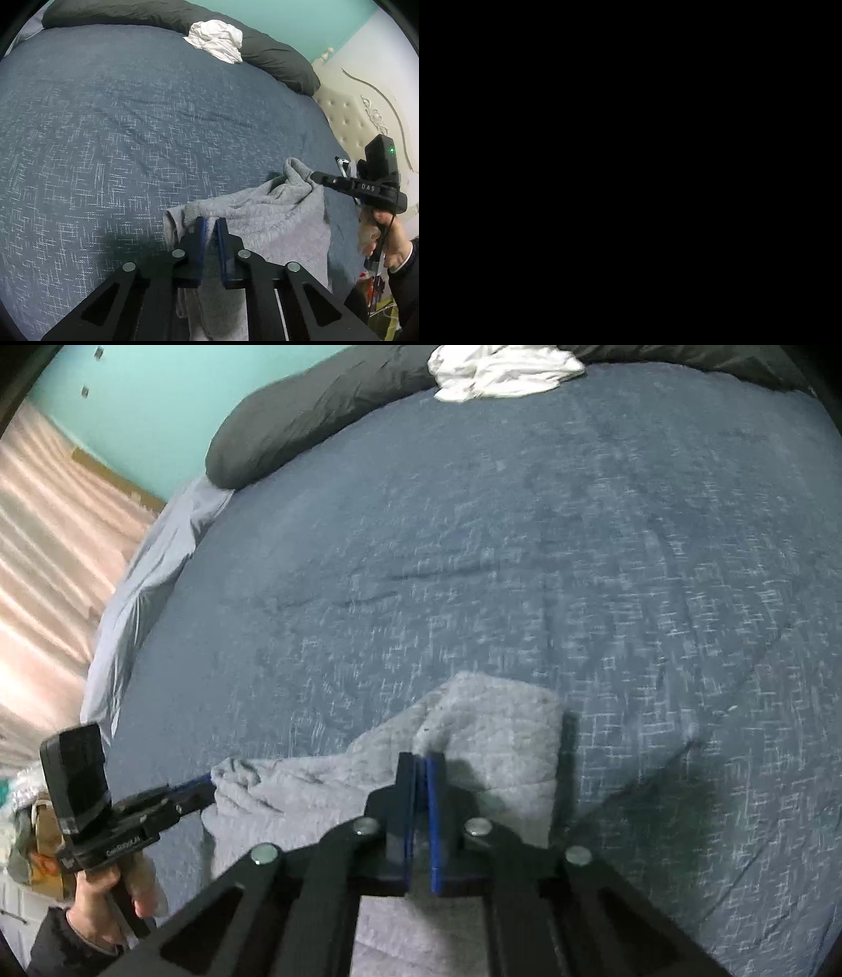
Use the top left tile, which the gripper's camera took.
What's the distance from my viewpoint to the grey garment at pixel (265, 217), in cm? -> 15.4
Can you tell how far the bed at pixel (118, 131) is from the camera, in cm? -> 18.2
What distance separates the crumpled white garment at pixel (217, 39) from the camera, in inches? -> 20.2
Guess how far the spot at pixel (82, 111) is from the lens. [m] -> 0.162
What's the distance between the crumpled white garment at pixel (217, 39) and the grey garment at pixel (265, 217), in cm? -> 73.7
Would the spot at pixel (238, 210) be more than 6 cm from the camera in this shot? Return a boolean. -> true
